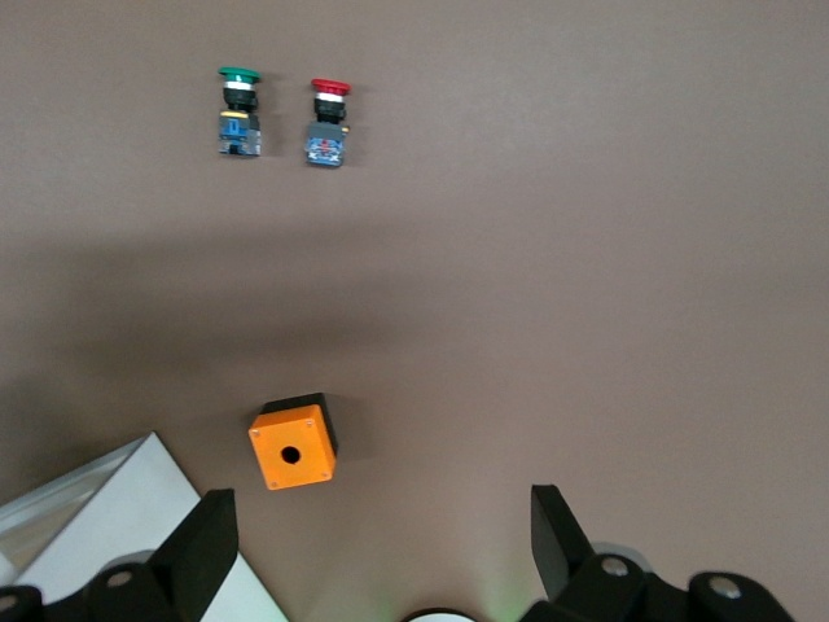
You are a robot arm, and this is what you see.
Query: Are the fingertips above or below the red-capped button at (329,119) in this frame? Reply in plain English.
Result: In the frame, the fingertips are below the red-capped button at (329,119).
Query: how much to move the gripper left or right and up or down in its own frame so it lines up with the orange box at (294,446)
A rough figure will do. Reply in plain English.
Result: The in-plane displacement from the gripper axis to the orange box at (294,446) amounts to 118 millimeters to the left and 126 millimeters down.
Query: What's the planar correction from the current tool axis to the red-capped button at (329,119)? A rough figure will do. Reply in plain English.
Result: In gripper coordinates, pointing the fingers straight at the red-capped button at (329,119) calls for a shift of 71 millimeters to the left and 208 millimeters up.
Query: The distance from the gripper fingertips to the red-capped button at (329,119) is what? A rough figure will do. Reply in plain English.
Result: The distance separating the red-capped button at (329,119) from the fingertips is 410 millimeters.
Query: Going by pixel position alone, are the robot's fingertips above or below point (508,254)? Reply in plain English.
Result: In the picture, the robot's fingertips are below point (508,254).
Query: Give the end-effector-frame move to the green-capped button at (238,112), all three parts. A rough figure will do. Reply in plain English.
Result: I can touch the green-capped button at (238,112) with my fingertips by moving 154 millimeters to the left, 212 millimeters up and 332 millimeters forward.
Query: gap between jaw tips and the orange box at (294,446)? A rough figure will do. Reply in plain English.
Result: The distance from the fingertips to the orange box at (294,446) is 402 millimeters.
